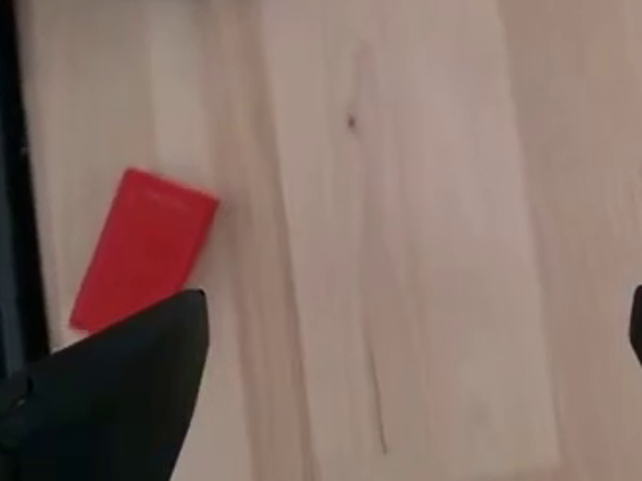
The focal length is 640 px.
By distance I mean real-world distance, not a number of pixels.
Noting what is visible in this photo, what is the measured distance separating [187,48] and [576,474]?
224 mm

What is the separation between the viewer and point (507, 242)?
244 millimetres

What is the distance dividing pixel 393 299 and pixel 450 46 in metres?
0.101

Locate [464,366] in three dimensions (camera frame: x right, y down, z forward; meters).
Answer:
(0.056, 0.048, 0.245)

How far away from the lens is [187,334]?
0.102m

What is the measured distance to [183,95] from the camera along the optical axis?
251 millimetres

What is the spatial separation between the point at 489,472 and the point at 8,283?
0.197 metres

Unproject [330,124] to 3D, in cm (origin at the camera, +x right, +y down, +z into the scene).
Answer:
(0.4, -4.5, 24.7)

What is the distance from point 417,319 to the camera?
0.246 metres

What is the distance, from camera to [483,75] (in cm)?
24.4

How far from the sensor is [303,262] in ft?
0.816

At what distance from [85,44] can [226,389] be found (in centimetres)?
14.5

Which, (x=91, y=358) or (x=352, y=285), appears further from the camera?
(x=352, y=285)

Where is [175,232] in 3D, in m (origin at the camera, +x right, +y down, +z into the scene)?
(-0.052, -0.003, 0.236)

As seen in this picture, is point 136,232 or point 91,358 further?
point 136,232

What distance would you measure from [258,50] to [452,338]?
0.444 feet

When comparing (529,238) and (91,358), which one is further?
(529,238)

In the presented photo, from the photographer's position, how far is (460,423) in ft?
0.806

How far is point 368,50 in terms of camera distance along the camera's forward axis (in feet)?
0.808

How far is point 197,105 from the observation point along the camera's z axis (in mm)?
250

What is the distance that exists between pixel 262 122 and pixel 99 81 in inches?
2.59
